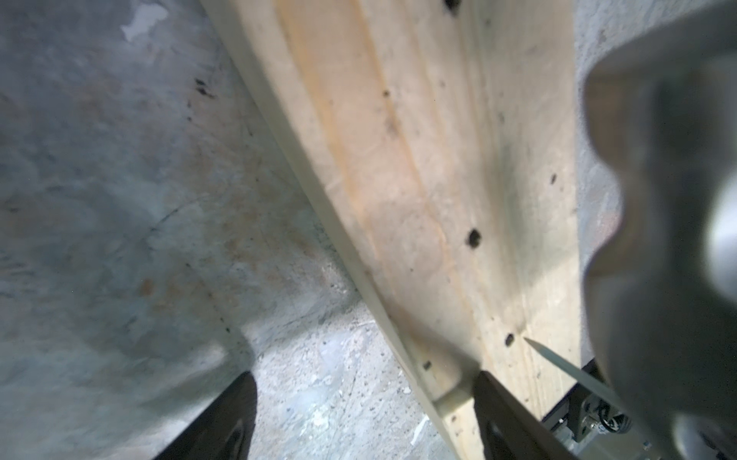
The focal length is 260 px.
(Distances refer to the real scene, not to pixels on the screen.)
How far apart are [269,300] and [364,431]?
0.306 ft

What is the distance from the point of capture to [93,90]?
0.203ft

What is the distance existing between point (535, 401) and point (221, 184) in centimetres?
15.8

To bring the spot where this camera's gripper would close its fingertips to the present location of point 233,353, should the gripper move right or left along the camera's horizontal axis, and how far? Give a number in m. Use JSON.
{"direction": "left", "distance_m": 0.048}

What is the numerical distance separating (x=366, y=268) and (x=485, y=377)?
60 mm

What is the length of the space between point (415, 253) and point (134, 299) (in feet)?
0.27

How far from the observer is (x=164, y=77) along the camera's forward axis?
6.6cm

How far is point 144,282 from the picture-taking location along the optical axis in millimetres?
77

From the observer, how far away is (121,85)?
0.209 ft

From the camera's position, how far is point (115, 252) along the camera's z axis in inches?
2.85

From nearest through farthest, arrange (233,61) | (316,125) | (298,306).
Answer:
1. (316,125)
2. (233,61)
3. (298,306)

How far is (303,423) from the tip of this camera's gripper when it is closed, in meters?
0.05

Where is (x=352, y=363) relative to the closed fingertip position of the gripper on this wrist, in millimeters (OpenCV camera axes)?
(-5, 6, 25)

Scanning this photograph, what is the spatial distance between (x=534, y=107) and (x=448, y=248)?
0.04 meters

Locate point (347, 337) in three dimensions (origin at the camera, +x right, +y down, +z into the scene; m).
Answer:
(-0.007, 0.043, 0.115)

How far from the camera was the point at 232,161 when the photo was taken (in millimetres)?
78

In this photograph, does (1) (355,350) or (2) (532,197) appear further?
(1) (355,350)

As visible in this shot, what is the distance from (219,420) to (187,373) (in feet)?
0.09

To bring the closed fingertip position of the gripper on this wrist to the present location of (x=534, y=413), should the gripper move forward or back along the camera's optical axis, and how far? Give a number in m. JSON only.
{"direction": "forward", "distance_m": 0.030}

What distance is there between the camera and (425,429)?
0.527 ft

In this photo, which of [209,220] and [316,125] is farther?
[209,220]

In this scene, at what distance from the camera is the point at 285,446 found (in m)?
0.12

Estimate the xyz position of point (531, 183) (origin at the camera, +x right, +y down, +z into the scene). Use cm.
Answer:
(5.0, -1.4, 7.7)

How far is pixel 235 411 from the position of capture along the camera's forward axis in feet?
0.26

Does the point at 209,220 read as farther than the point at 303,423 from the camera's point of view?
No

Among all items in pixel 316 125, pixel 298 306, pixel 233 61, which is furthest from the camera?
pixel 298 306

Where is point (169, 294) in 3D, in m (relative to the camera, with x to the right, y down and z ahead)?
(-0.061, 0.017, 0.081)
